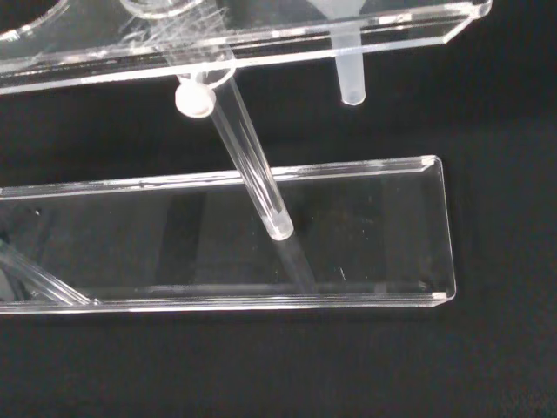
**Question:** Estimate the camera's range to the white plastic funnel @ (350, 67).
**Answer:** 0.211 m.

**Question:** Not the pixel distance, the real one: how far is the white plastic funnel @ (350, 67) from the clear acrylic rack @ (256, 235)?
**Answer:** 0.150 m.

